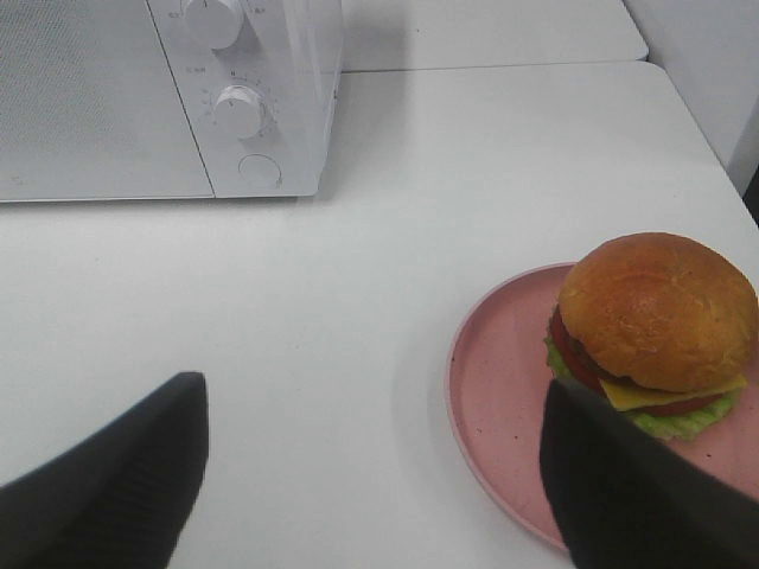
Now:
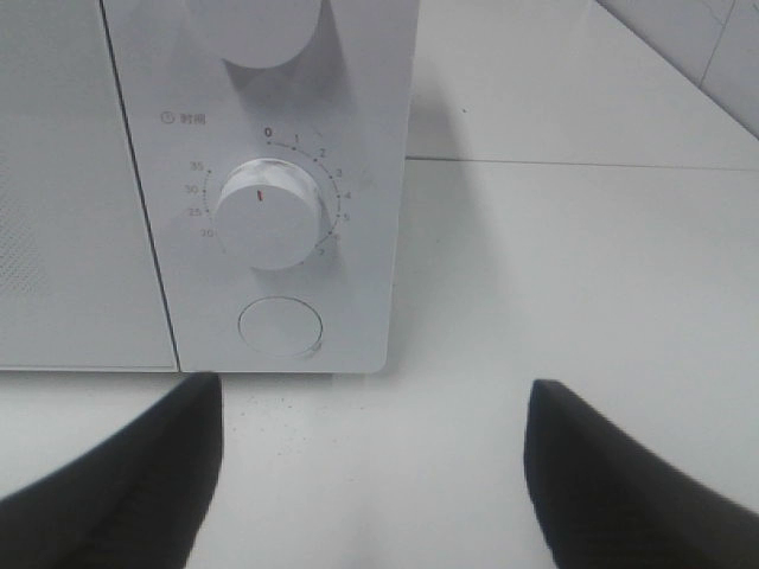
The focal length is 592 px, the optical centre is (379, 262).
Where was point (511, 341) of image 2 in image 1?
[400, 181]
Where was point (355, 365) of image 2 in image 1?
[300, 191]
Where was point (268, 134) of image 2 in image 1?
[233, 74]
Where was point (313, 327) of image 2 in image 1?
[274, 170]
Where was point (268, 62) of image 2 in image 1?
[223, 45]
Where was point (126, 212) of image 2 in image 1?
[177, 115]
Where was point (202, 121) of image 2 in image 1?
[204, 70]
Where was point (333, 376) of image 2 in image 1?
[296, 201]
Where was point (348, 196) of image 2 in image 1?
[275, 101]
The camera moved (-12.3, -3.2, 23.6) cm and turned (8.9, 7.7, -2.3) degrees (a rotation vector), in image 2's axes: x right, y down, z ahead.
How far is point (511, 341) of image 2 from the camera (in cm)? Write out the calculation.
Match in image 1: (400, 181)
Lens distortion: small
Without the rotation = (400, 181) rotated by (-8.9, -7.7, 2.3) degrees = (322, 273)
Parallax in x = 322 − 511 = -189 px
Pixels from centre = 322 − 379 = -57 px
Depth = (focal length × move right − pixels from centre × move ahead) / parallax = (592 × (-12.3) − (-57) × 23.6) / (-189) = (-7281.6 − (-1345.2)) / (-189) = -5936.4 / (-189) = 31.4 cm
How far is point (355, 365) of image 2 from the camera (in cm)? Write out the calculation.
Match in image 1: (300, 191)
Lens distortion: small
Without the rotation = (300, 191) rotated by (-8.9, -7.7, 2.3) degrees = (219, 278)
Parallax in x = 219 − 355 = -136 px
Pixels from centre = 219 − 379 = -160 px
Depth = (focal length × move right − pixels from centre × move ahead) / parallax = (592 × (-12.3) − (-160) × 23.6) / (-136) = (-7281.6 − (-3776)) / (-136) = -3505.6 / (-136) = 25.8 cm
